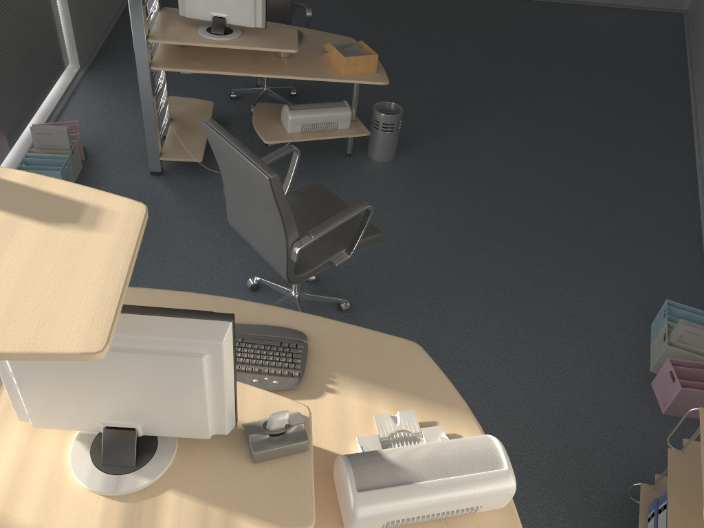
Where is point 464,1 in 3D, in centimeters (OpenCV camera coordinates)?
(139, -326, 755)

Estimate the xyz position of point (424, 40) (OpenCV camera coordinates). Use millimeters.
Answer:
(755, -2321, 6344)

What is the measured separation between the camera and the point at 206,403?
136 centimetres

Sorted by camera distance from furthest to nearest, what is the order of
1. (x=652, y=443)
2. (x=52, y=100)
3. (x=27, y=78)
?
(x=52, y=100), (x=27, y=78), (x=652, y=443)

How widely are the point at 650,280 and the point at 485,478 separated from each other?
261 centimetres

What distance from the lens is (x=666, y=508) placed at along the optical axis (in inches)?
86.5

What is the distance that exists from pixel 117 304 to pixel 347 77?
290 centimetres

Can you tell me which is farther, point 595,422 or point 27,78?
point 27,78

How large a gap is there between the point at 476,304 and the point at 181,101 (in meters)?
2.65

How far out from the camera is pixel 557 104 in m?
5.46

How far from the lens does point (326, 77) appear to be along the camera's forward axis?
3.62 m

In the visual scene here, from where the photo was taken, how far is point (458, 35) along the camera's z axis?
259 inches

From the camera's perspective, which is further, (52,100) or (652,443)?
(52,100)

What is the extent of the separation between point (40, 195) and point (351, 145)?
3.23 meters

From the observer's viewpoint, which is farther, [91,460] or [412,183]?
[412,183]

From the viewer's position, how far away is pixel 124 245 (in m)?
1.15

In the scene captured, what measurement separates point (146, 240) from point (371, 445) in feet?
7.25

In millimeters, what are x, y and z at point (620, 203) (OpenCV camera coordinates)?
(1886, -427, 4283)

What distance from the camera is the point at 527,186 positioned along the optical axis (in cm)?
432

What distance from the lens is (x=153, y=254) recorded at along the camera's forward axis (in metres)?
3.36

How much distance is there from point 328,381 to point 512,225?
241 centimetres

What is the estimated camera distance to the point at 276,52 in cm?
383

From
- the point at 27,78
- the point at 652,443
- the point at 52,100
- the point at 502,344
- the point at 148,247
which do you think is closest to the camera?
the point at 652,443
